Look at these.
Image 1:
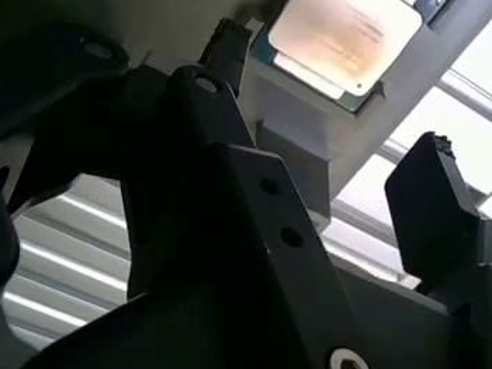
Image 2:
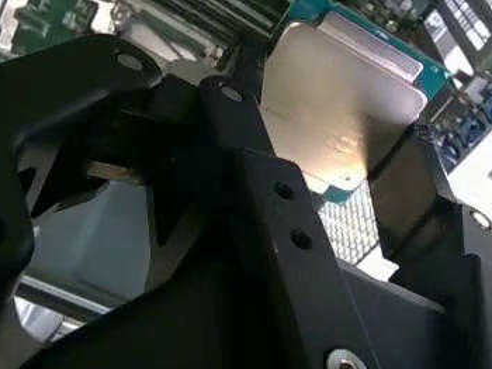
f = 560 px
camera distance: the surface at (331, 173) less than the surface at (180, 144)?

no

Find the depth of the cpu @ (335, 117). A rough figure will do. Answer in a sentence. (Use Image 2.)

I'd say 137 mm.

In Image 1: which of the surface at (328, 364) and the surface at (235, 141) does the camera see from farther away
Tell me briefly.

Farther: the surface at (235, 141)

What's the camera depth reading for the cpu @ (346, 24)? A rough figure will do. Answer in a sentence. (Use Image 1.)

That's 179 mm.

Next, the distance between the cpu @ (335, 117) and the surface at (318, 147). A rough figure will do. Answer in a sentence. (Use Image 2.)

My estimate is 10 mm.

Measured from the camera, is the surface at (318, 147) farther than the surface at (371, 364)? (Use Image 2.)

yes

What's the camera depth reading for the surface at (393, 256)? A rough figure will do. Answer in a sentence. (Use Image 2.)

It's about 127 mm away.

